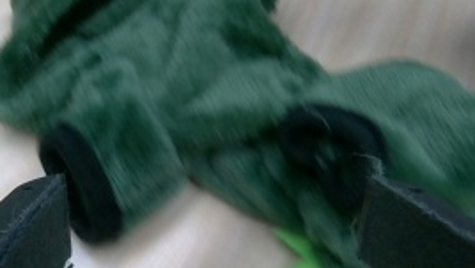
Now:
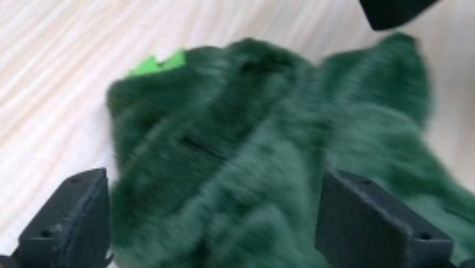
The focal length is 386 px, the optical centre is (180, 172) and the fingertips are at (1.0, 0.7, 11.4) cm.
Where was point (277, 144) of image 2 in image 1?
[146, 21]
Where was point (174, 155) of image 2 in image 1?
[53, 29]
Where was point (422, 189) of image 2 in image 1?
[263, 49]
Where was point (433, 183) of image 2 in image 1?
[272, 45]
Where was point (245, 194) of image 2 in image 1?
[108, 53]
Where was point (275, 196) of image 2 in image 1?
[132, 52]
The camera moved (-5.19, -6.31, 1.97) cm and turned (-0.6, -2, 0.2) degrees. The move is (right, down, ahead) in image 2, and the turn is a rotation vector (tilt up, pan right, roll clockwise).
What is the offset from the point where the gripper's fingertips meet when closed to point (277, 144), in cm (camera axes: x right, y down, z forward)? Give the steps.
Same point in image 1: (146, 21)
Lens distortion: small
With the camera's turn undone = (146, 21) rotated by (0.6, 2, -0.2) degrees = (159, 17)
Parallax in y = 17 - 144 = -127 px
Pixels from centre = 17 - 172 = -155 px
Depth = (focal length × move down - pixels from centre × move ahead) / parallax = (386 × (-6.31) - (-155) × 1.97) / (-127) = (-2435.66 - (-305.35)) / (-127) = -2130.31 / (-127) = 16.8 cm
Right of the camera = (x - centre x) × depth / focal length = (277 - 180) × 16.8 / 386 = 4.2 cm
Down from the camera = (y - centre y) × depth / focal length = (144 - 172) × 16.8 / 386 = -1.2 cm
From the fingertips = (right, down, depth) - fingertips = (4.2, -1.2, 16.8) - (1.0, 0.7, 11.4) = (3.2, -1.9, 5.4) cm
Between the fingers? no
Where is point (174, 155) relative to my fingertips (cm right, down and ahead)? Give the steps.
Same point in image 1: (53, 29)
Lens distortion: small
With the camera's turn undone = (53, 29) rotated by (0.6, 2, -0.2) degrees = (67, 26)
Parallax in y = 26 - 155 = -129 px
Pixels from centre = 26 - 172 = -146 px
Depth = (focal length × move down - pixels from centre × move ahead) / parallax = (386 × (-6.31) - (-146) × 1.97) / (-129) = (-2435.66 - (-287.62)) / (-129) = -2148.04 / (-129) = 16.7 cm
Right of the camera = (x - centre x) × depth / focal length = (174 - 180) × 16.7 / 386 = -0.3 cm
Down from the camera = (y - centre y) × depth / focal length = (155 - 172) × 16.7 / 386 = -0.7 cm
From the fingertips = (right, down, depth) - fingertips = (-0.3, -0.7, 16.7) - (1.0, 0.7, 11.4) = (-1.3, -1.4, 5.3) cm
Between the fingers? no
